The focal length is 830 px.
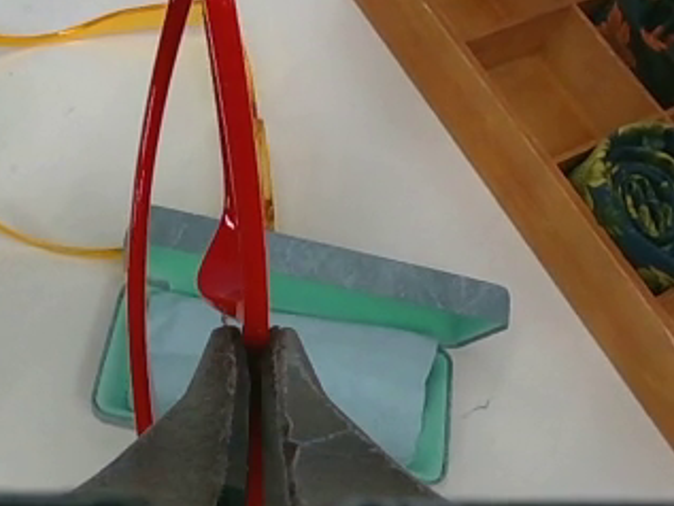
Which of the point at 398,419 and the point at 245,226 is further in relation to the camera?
the point at 398,419

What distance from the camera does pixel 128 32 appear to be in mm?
458

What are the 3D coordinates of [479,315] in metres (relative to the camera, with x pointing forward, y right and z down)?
(0.342, 0.057, 0.025)

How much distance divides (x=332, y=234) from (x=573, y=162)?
0.131m

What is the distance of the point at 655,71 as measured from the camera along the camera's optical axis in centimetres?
46.7

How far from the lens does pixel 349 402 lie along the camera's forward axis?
393 millimetres

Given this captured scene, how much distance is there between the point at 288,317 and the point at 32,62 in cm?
19.9

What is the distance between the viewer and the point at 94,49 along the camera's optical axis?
0.447m

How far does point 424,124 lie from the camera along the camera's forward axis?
483 millimetres

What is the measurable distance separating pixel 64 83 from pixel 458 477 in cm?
28.3

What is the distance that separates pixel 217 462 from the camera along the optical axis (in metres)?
0.086

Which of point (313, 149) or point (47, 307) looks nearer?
point (47, 307)

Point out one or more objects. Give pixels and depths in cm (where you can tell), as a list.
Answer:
- open grey-blue case (379, 296): 33.6 cm
- red sunglasses (226, 98)

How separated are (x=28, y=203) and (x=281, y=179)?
0.428 feet

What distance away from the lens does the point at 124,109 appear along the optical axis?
435 millimetres

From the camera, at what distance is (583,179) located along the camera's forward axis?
0.429 metres

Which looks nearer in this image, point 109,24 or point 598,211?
point 598,211

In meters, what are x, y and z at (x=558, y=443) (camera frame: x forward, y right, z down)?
(0.416, 0.108, 0.093)
